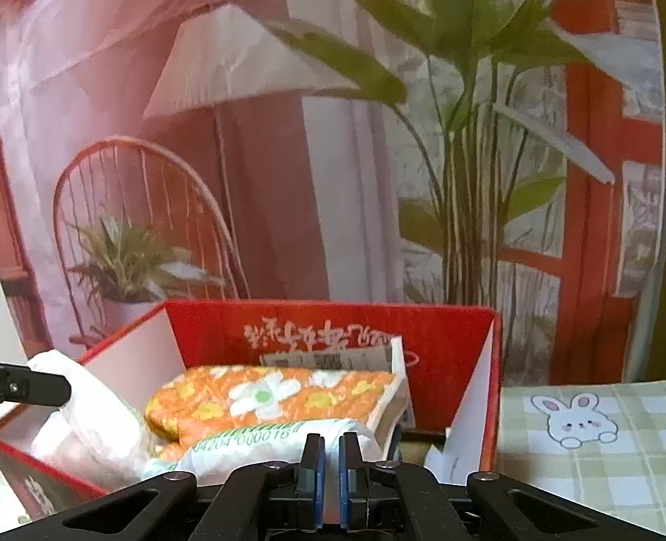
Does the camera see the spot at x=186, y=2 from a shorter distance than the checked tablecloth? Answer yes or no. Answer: No.
